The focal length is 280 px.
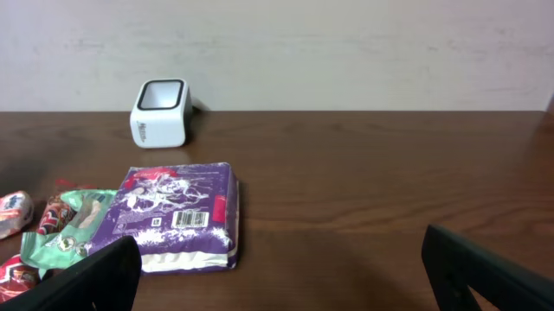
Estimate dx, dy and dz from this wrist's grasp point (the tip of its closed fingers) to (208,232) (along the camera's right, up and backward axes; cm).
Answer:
(-5.8, -3.5, -15.3)

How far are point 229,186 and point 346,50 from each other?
0.38m

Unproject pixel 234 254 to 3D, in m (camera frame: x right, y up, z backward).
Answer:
(-0.038, -0.093, -0.261)

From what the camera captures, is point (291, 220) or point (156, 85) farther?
point (156, 85)

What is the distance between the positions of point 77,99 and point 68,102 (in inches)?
0.90

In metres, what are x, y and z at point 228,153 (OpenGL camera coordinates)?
(-0.075, 0.002, -0.464)

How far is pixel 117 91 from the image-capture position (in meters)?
0.60

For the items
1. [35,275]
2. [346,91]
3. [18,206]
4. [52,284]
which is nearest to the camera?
[52,284]

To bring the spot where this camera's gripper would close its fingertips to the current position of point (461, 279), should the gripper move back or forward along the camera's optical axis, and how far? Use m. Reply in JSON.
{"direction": "back", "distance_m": 0.018}

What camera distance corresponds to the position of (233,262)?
0.864 feet

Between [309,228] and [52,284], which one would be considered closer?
[52,284]

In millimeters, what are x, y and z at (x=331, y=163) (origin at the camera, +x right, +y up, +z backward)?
(88, -14, -430)

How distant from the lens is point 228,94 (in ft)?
1.96

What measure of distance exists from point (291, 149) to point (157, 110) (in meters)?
0.23

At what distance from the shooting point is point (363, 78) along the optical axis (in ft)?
1.86

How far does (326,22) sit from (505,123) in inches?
15.69

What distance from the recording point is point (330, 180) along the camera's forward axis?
39.3cm

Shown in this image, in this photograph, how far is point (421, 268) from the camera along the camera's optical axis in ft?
0.89

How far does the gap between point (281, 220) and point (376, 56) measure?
1.288 feet

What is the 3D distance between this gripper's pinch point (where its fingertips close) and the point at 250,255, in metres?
0.21

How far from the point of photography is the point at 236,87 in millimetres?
589

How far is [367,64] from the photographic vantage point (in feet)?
1.81

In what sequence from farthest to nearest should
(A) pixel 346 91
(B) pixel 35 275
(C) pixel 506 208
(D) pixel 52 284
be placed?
(A) pixel 346 91
(C) pixel 506 208
(B) pixel 35 275
(D) pixel 52 284

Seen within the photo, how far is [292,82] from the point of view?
1.896 ft

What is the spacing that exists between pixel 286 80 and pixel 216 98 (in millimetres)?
153

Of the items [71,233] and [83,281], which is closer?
[83,281]

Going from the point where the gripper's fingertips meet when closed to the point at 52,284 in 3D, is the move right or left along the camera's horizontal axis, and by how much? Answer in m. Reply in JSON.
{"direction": "left", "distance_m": 0.051}
